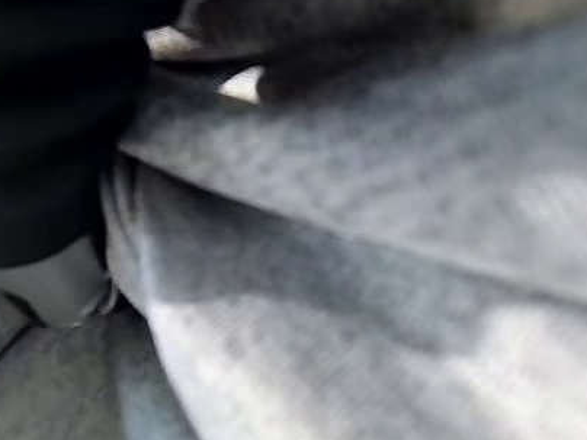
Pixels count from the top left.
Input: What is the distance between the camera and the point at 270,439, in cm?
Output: ~5.6 cm
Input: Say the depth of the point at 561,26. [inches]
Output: ~2.6 in
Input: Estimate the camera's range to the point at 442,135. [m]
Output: ~0.070 m
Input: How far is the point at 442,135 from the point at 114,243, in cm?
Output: ~5.0 cm
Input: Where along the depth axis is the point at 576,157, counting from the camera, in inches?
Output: ~2.6 in
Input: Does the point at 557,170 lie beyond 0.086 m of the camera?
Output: No
